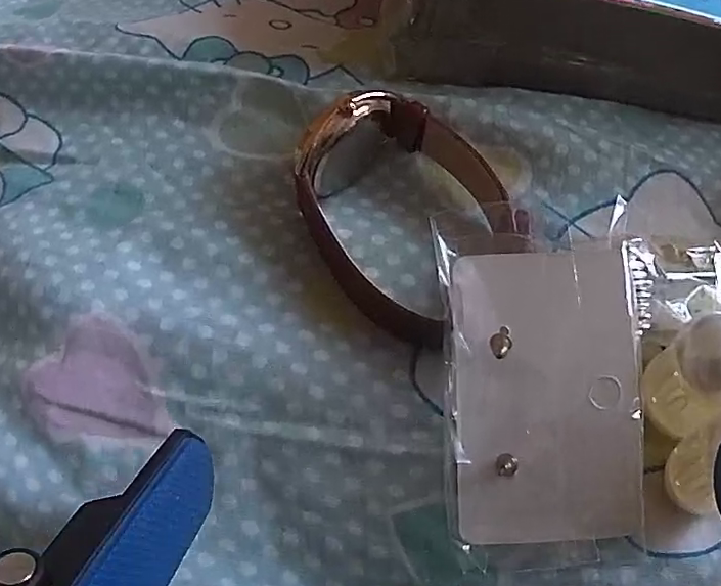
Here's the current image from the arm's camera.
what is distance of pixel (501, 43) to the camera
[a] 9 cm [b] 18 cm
[b]
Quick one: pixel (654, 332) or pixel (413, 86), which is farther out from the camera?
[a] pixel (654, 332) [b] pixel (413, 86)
[b]
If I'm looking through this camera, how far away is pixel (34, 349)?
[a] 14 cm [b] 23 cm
[a]
